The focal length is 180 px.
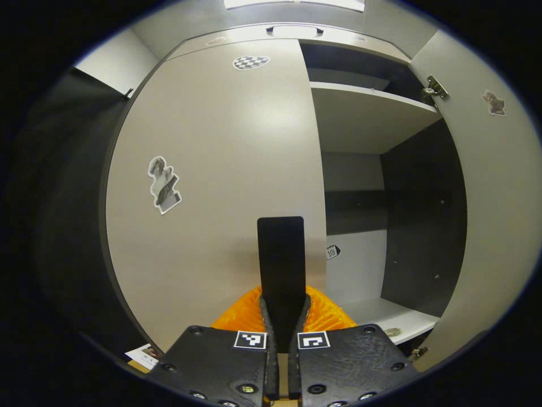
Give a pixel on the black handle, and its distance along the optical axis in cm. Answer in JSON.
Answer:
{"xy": [281, 258], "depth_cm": 10.9}

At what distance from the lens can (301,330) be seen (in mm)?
70

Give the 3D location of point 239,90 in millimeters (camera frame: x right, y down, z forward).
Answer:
(-38, -137, 156)

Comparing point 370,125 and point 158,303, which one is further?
point 370,125

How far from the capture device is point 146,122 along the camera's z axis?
15.8 cm

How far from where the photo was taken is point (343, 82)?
0.971ft

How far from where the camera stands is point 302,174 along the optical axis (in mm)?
144

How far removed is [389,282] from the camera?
38.4cm

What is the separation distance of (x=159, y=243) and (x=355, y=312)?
48.1 centimetres

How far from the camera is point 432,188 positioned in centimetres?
23.9

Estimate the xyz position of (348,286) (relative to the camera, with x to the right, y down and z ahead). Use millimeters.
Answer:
(218, 272, 435)

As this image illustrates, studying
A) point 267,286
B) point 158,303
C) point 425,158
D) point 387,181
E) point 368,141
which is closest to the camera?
point 267,286

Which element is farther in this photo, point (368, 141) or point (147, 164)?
point (368, 141)

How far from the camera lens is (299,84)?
0.503 feet

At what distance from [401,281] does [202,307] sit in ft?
1.482

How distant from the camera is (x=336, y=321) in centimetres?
7.6

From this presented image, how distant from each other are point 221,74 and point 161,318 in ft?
1.091

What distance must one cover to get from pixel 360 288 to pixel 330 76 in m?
0.629
